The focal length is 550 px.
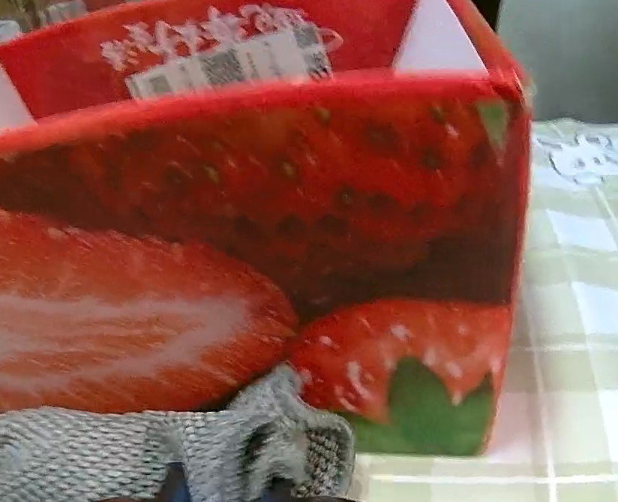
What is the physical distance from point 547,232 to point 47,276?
0.241 metres

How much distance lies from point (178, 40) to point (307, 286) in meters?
0.247

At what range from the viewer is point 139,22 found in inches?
12.83

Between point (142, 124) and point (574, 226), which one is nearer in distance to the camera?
point (142, 124)

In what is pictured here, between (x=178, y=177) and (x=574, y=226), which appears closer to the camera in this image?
(x=178, y=177)

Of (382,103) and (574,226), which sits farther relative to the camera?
(574,226)

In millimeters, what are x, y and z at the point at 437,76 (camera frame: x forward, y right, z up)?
(109, 27, 36)

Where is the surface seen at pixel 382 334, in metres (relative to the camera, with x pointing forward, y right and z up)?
(0.151, 0.020, -0.022)

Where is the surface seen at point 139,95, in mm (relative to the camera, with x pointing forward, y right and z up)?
(354, -109, 107)

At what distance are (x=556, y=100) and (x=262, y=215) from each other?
1.194 metres

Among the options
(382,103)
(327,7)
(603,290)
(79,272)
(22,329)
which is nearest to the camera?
(382,103)

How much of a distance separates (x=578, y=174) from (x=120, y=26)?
0.998 ft

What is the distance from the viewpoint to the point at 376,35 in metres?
0.314

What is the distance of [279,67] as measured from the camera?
0.332 meters

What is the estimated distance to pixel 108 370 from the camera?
177 mm

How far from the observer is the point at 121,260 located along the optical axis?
5.80 inches

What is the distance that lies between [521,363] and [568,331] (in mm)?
30

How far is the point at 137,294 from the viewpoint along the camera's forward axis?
0.154m

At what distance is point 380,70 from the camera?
32.5 cm

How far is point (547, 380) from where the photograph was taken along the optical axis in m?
0.202

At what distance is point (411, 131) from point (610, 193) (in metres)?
0.253

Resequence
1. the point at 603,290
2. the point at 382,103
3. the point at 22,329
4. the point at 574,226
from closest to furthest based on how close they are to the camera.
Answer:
the point at 382,103 → the point at 22,329 → the point at 603,290 → the point at 574,226

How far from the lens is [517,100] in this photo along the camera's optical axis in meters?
0.108
